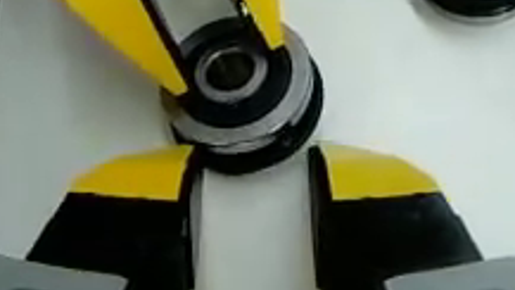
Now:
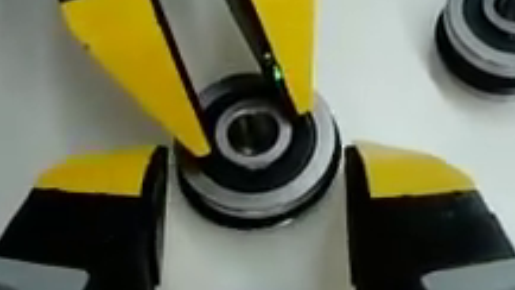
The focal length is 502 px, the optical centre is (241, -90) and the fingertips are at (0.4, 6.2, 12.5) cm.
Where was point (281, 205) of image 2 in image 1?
[260, 138]
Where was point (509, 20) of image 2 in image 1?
out of view
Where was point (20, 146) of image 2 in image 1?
[37, 127]
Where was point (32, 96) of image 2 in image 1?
[44, 81]
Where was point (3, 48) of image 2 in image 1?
[13, 37]
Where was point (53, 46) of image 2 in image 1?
[56, 29]
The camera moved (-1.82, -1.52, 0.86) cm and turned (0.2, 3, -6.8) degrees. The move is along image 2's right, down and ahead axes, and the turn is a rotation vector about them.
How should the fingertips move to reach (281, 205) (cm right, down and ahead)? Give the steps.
In image 1: (260, 138)
Lens distortion: too large to triangulate
Depth: about 10.5 cm
Right of the camera: about 1.0 cm
Down from the camera: about 7.0 cm
From the fingertips = (right, down, depth) - fingertips = (1.0, 7.0, 10.5) - (0.4, 6.2, 12.5) = (0.6, 0.8, -2.0) cm
If I closed now, would that point be between the fingertips? yes
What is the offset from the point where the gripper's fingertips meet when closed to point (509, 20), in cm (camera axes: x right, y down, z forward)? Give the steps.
In image 1: out of view, so can't triangulate
Depth: about 13.6 cm
Right of the camera: about 8.2 cm
Down from the camera: about 3.4 cm
From the fingertips = (right, down, depth) - fingertips = (8.2, 3.4, 13.6) - (0.4, 6.2, 12.5) = (7.8, -2.8, 1.1) cm
If I closed now, would that point be between the fingertips? no
